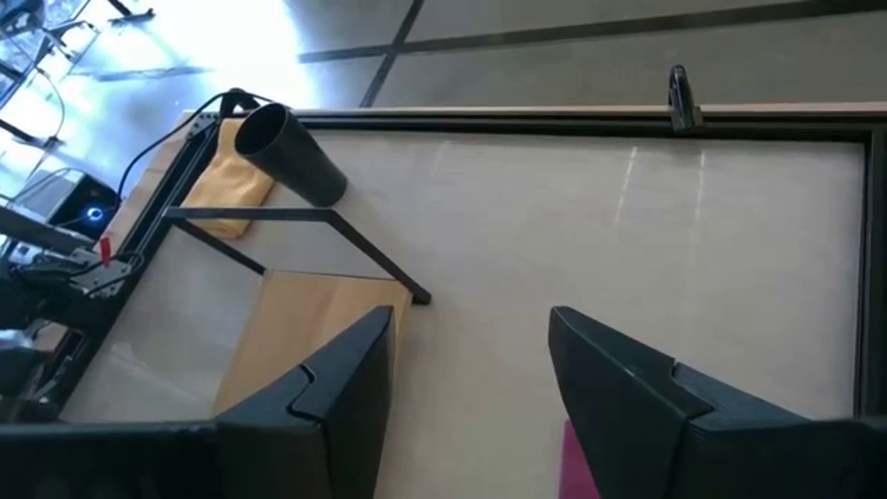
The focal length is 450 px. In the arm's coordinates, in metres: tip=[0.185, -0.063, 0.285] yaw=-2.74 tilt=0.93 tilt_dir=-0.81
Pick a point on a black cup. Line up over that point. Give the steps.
Black cup: at (275, 144)
Where the gripper would land: (620, 438)
Gap right in the image ≈ -0.289 m
Gap up in the image ≈ 0.296 m
Image right, in the arm's axes = (cos(yaw), sin(yaw)) = (cos(-2.74), sin(-2.74)) = (-0.920, -0.391)
Image up, in the arm's axes = (-sin(yaw), cos(yaw)) = (0.391, -0.920)
Move = gap right × image right + gap up × image up = -0.289 × (-0.920, -0.391) + 0.296 × (0.391, -0.920) = (0.382, -0.159) m
Goal = tip + move = (0.185, -0.063) + (0.382, -0.159) = (0.567, -0.222) m
Distance to move = √(0.382² + (-0.159)²) = 0.414 m
Lined up to begin with (within 0.02 m)? 0.414 ≥ 0.02, so no
